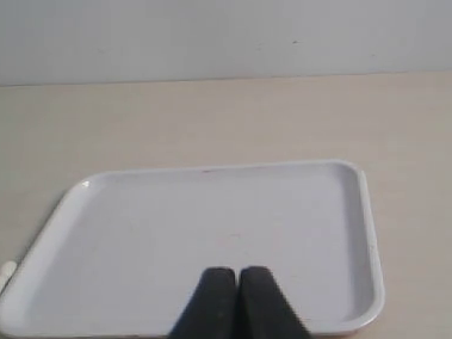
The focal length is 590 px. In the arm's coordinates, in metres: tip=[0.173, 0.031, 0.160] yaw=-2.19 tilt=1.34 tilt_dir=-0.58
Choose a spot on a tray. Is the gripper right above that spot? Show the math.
Tray: at (113, 265)
Spot straight below the gripper: below the picture
Gap right in the picture ≈ -0.119 m
Gap up in the picture ≈ 0.234 m
Picture right, in the arm's axes = (cos(yaw), sin(yaw)) = (cos(-2.19), sin(-2.19)) = (-0.580, -0.814)
Picture up, in the arm's axes = (-sin(yaw), cos(yaw)) = (0.814, -0.580)
Move = gap right * picture right + gap up * picture up = -0.119 * (-0.580, -0.814) + 0.234 * (0.814, -0.580) = (0.259, -0.039) m
Target = tip + move = (0.173, 0.031) + (0.259, -0.039) = (0.432, -0.008) m
Length of the move = sqrt(0.259^2 + (-0.039)^2) = 0.262 m
Lined up (within 0.02 m)? 0.262 >= 0.02, so no
